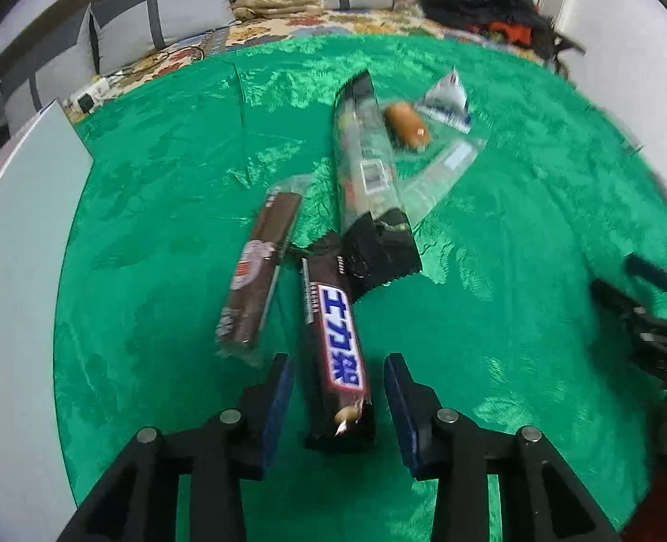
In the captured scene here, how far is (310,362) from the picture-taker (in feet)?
0.429

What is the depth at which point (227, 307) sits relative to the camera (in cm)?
13.3

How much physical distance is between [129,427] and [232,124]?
25.1 cm

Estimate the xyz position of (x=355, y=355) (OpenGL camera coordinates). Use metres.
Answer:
(0.009, -0.035, -0.117)

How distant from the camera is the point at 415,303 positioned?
0.484ft

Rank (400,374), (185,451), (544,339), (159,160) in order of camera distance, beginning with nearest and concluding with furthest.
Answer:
(185,451) → (400,374) → (544,339) → (159,160)

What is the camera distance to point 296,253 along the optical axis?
157mm

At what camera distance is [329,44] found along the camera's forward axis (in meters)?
0.338

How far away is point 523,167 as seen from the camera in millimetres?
206

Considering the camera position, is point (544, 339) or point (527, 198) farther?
point (527, 198)

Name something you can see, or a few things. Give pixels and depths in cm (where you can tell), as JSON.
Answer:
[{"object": "orange sausage", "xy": [405, 124], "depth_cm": 20.1}, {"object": "clear tube pack", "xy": [440, 172]}, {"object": "white triangular packet", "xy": [447, 103], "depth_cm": 22.0}, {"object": "brown biscuit pack", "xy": [258, 275], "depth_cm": 13.5}]

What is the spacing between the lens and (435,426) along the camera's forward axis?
0.234 feet

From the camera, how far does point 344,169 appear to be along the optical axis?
0.543ft

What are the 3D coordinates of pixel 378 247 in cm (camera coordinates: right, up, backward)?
(2.0, 1.1, -12.9)

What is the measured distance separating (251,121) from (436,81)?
22.4 cm

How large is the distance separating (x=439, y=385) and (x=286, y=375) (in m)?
0.076

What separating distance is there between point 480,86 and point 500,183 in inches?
8.13

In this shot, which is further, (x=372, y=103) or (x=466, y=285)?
(x=372, y=103)
